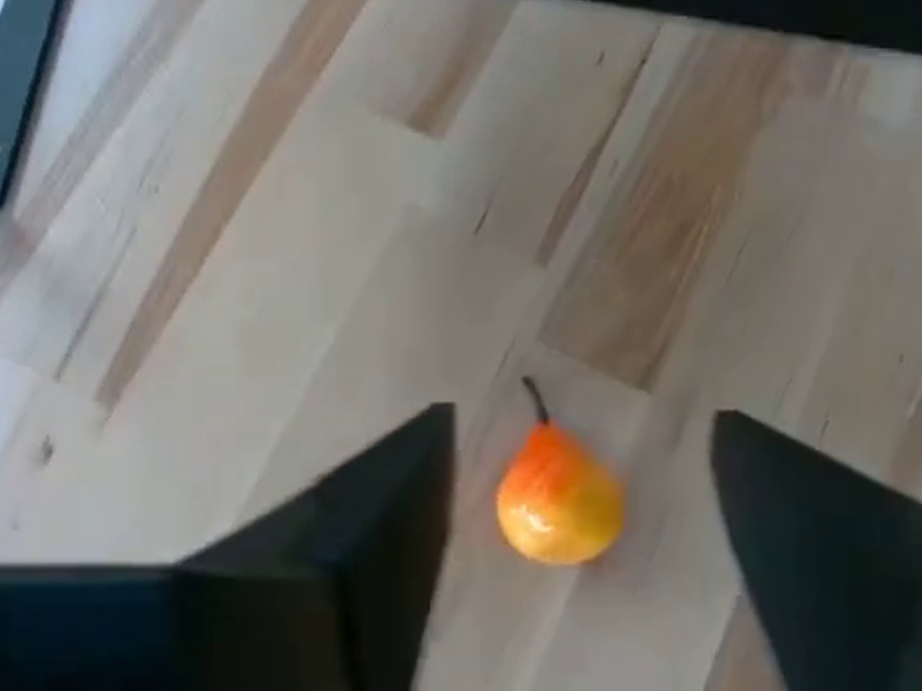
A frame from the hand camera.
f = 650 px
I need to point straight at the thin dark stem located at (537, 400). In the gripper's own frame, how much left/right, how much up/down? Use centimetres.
left: 0.9 and down: 2.5

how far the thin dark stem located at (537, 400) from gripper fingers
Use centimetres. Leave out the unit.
7.6

